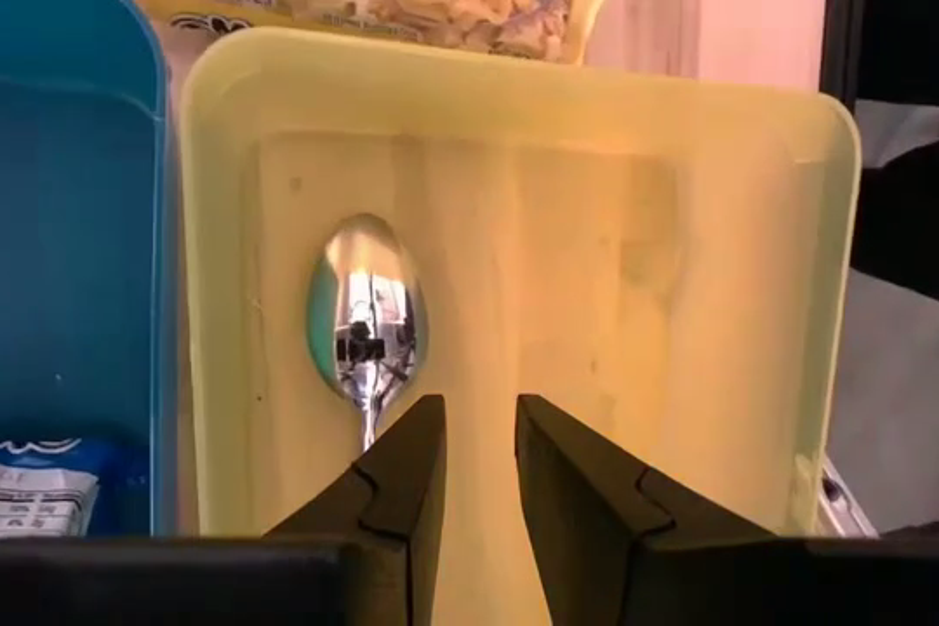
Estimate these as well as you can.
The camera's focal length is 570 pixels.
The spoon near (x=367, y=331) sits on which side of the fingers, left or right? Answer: In this image, the spoon near (x=367, y=331) sits on the gripper's left.
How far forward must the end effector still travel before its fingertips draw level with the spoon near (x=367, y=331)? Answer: Projected onto the approach axis, the distance from the fingertips to the spoon near (x=367, y=331) comes to 6.7 cm.
